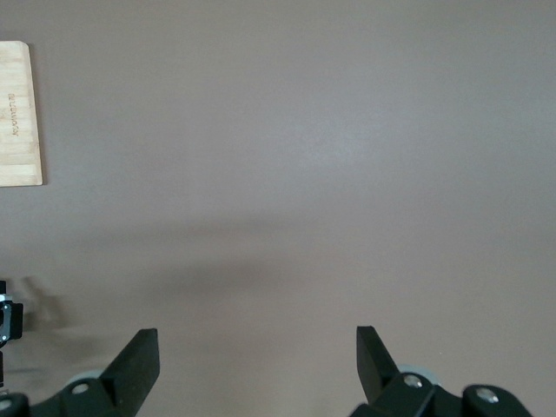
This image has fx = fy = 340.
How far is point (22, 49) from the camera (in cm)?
55.7
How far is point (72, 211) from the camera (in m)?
0.593
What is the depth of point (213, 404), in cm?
62.8
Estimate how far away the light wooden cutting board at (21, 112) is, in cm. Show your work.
True size ≈ 23.9 cm
Opposite edges: (21, 42), (21, 185)
Apparent size = 185 − 42 = 143 px
Distance = focal length × true size ÷ apparent size = 340 × 23.9 ÷ 143 = 56.8 cm
